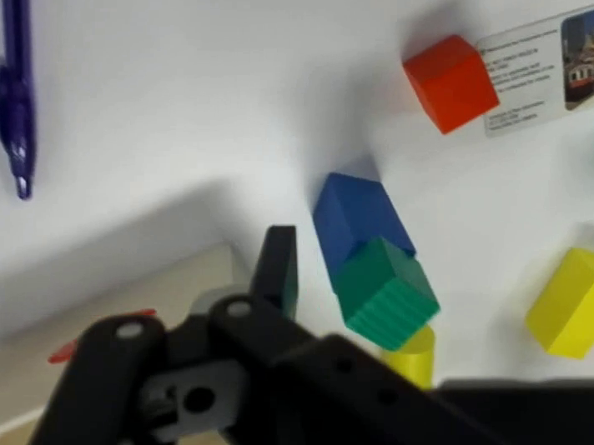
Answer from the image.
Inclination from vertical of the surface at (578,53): 88°
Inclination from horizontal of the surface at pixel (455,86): 7°
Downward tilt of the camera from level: 54°
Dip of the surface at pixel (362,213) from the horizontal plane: 90°
